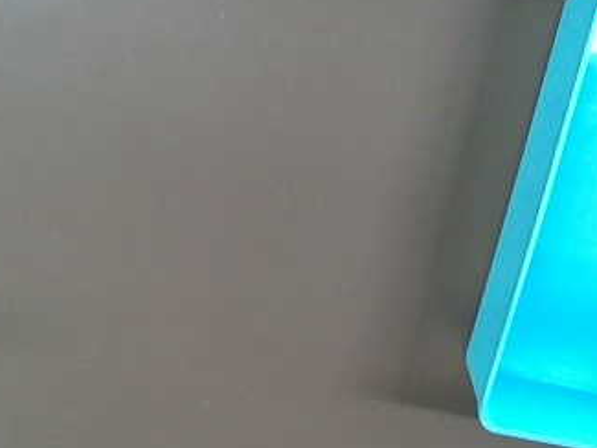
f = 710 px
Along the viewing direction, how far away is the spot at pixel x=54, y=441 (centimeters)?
Around 59.8cm
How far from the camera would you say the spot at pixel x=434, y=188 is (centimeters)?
Around 55.5cm
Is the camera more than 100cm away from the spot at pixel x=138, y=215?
Nope
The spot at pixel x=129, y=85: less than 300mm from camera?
Nope
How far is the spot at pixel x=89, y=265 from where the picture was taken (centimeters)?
Around 57.1cm
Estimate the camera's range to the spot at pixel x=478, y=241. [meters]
Around 0.561m
